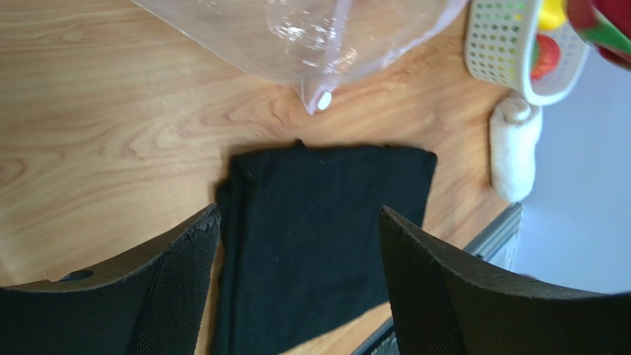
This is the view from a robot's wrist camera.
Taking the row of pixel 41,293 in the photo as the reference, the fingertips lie above it.
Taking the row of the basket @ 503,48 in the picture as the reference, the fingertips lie below it.
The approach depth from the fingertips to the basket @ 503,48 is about 27.4 centimetres.
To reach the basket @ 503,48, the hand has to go right.
